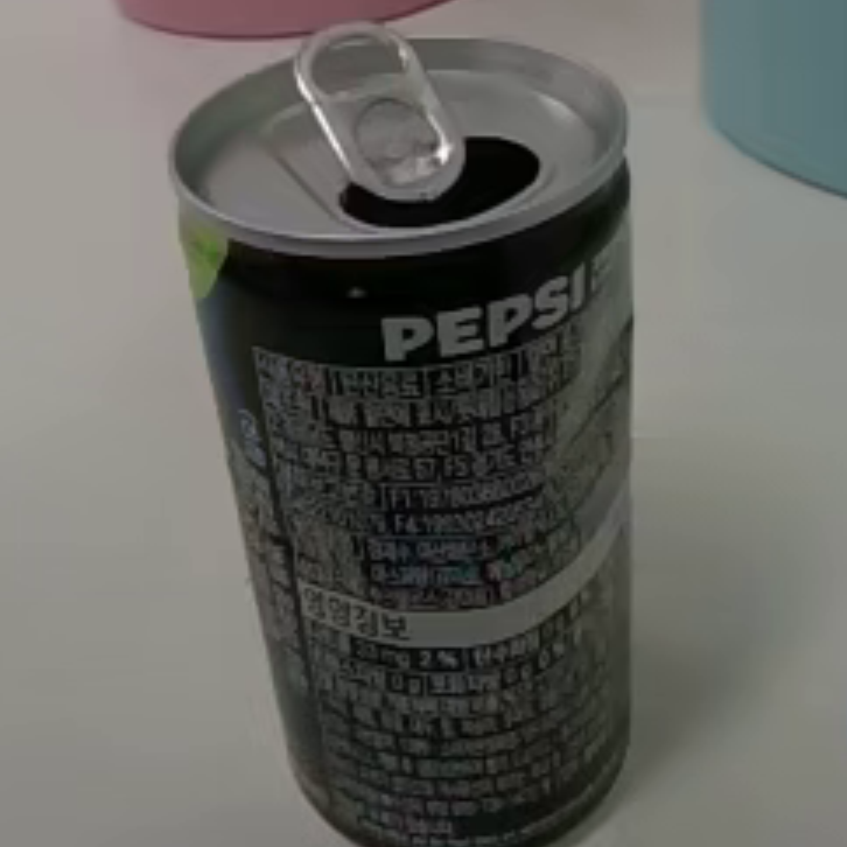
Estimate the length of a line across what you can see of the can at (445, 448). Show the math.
True size ~ 5.0 cm
Edge pixels: (225, 448), (631, 448)
Apparent size = 631 - 225 = 406 px
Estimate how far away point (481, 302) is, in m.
0.141
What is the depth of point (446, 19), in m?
0.471
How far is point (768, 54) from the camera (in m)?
0.337
